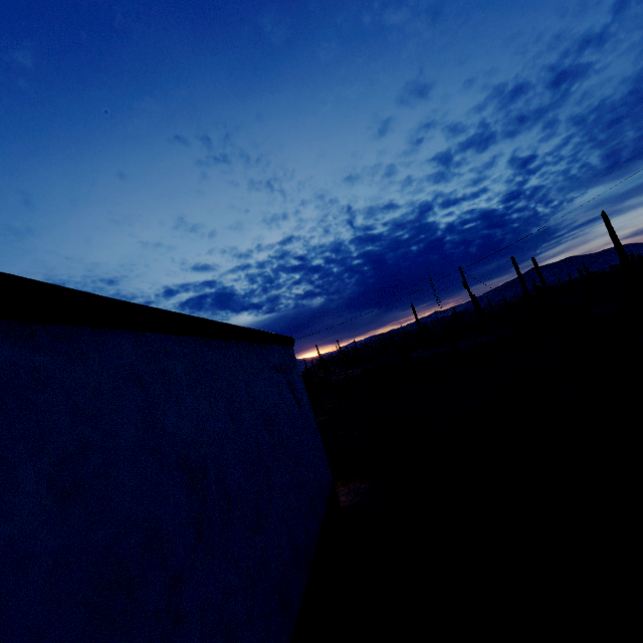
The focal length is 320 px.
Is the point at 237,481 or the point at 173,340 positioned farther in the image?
the point at 237,481

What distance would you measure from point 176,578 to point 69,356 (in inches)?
77.7

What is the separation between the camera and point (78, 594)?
1.89 meters

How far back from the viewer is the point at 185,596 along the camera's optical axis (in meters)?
2.65

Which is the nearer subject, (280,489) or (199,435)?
(199,435)

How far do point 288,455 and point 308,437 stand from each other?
195 centimetres

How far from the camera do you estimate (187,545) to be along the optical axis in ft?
9.39

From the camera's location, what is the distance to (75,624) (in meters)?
1.83

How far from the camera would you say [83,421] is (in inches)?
89.8

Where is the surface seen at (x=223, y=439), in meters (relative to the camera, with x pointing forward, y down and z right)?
(4.05, 1.49, -1.24)

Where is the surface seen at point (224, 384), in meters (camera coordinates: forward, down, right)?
(4.57, 0.89, -1.38)

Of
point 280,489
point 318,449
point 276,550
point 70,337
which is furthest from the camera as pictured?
point 318,449

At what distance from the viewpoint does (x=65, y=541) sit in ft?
6.29

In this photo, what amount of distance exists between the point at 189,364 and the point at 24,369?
1.88m

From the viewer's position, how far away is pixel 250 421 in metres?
5.03

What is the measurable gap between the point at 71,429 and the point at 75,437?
62 mm

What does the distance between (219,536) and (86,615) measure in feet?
5.14

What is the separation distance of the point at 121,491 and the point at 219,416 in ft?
5.79

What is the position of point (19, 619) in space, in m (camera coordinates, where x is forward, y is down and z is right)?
(1.60, 1.48, -1.50)

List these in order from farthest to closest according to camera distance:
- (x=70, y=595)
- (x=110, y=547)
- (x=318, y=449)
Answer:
(x=318, y=449) > (x=110, y=547) > (x=70, y=595)

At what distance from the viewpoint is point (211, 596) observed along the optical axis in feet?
9.67

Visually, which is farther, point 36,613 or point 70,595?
point 70,595

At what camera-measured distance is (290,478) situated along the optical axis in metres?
5.92
